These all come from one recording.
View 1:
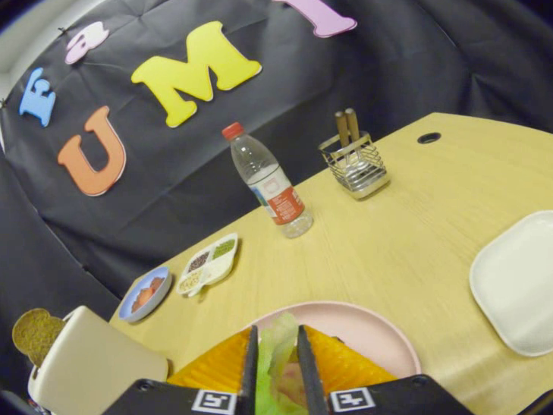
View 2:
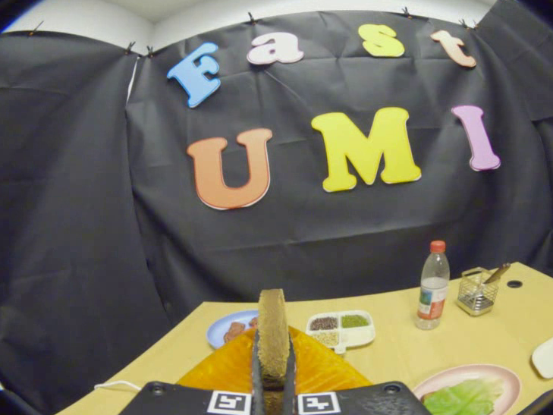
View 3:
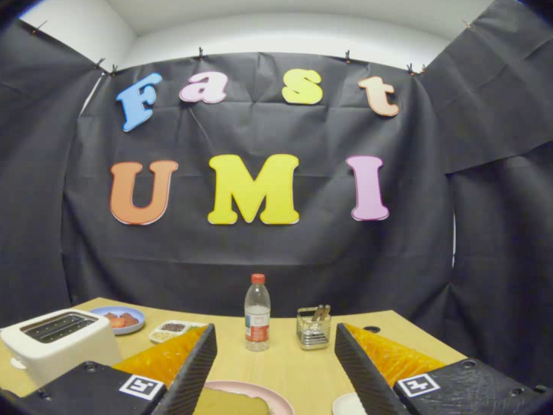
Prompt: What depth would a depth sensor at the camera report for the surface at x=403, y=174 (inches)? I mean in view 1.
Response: Approx. 15.9 inches.

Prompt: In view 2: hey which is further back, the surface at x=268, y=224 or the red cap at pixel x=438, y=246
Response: The surface at x=268, y=224.

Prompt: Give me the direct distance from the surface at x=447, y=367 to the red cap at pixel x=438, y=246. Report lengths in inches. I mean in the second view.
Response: Approx. 11.7 inches.

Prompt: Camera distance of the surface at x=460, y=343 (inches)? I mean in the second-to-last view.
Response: Approx. 12.5 inches.

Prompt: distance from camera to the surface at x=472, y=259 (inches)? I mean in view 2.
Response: Approx. 28.8 inches.

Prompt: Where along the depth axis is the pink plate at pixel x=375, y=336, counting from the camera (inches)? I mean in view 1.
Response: Approx. 6.5 inches.

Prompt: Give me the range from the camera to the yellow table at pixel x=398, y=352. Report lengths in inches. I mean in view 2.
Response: Approx. 14.5 inches.

